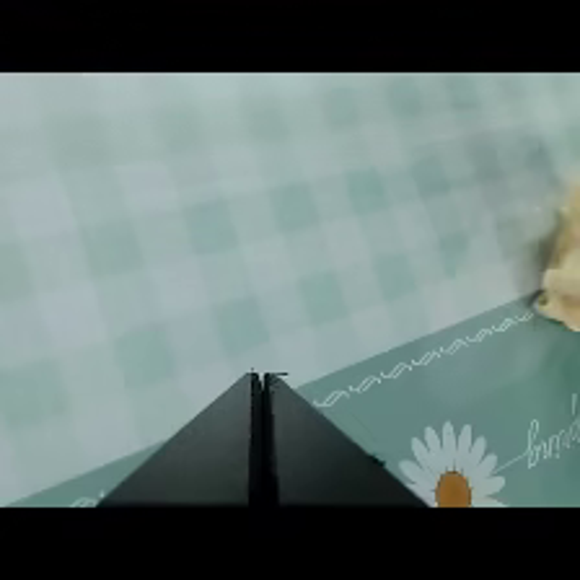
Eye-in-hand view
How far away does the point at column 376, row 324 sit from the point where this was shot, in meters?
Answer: 0.519 meters
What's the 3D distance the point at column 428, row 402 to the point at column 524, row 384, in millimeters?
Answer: 116 millimeters
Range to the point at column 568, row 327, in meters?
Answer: 0.618 meters
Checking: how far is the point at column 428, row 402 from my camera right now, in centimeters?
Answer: 52.9 centimeters
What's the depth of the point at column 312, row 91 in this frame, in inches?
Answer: 20.8 inches
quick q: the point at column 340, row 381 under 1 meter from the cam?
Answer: yes
